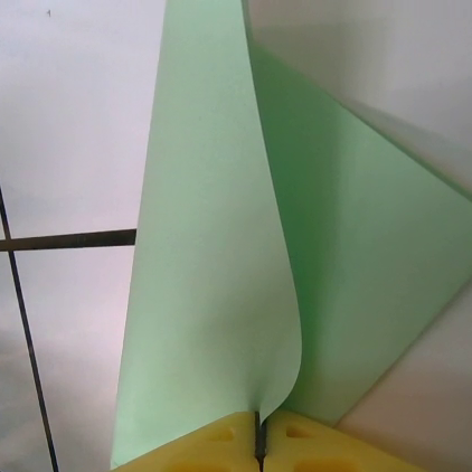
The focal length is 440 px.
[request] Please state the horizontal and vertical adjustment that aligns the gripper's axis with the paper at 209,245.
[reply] Left 1.0 cm and up 3.9 cm
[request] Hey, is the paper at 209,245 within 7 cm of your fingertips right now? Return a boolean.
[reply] True
